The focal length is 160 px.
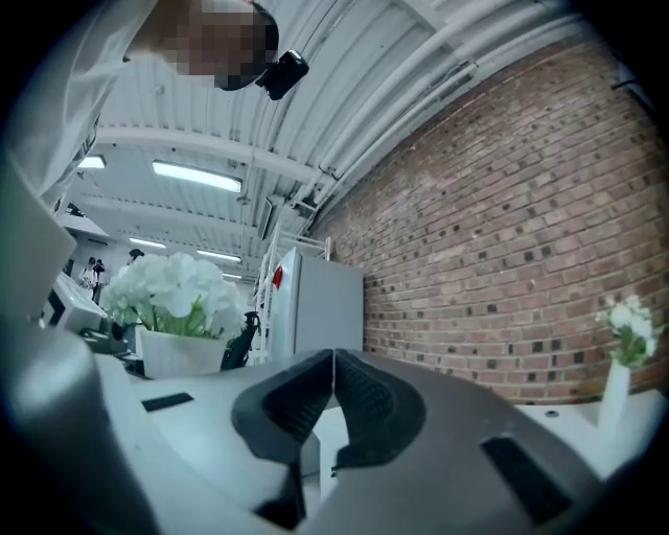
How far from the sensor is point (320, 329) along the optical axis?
0.868m

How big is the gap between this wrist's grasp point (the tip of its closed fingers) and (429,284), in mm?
831

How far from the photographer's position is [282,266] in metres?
1.019

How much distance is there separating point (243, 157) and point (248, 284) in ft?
12.385

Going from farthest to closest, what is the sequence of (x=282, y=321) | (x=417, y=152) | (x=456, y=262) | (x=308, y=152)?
(x=308, y=152) > (x=417, y=152) > (x=282, y=321) > (x=456, y=262)

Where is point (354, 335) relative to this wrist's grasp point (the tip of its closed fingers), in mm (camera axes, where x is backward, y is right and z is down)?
(-885, 138, 392)

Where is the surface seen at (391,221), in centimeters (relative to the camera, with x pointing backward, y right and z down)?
(-108.2, 40.9, -34.7)

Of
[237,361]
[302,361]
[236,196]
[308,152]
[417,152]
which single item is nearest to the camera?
[302,361]

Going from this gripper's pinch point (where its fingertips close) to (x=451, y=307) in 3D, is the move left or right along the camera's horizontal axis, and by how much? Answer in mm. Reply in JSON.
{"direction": "right", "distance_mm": 557}

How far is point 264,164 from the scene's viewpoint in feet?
4.989

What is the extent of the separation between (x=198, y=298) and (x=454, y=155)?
4.014 feet

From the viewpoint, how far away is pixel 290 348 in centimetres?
75.1

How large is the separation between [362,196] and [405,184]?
523 mm

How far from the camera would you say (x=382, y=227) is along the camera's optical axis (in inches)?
45.59

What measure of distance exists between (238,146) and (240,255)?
10.469 feet

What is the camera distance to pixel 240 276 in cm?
420.4

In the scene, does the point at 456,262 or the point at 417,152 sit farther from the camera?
the point at 417,152

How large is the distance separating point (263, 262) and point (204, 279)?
226.2 centimetres

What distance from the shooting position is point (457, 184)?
0.673 meters

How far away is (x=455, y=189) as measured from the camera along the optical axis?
2.250ft

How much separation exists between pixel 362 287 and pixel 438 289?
20.59 inches

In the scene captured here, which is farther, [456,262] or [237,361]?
[237,361]

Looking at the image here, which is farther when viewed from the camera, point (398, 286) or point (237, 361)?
point (237, 361)

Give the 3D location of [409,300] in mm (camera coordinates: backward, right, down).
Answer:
(-854, 429, 183)

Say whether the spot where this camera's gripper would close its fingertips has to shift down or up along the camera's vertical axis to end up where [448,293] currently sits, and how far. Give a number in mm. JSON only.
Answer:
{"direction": "down", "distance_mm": 65}

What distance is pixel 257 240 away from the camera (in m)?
3.456

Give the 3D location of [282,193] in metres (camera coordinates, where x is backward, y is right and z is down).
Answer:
(-2.207, -0.798, -1.145)
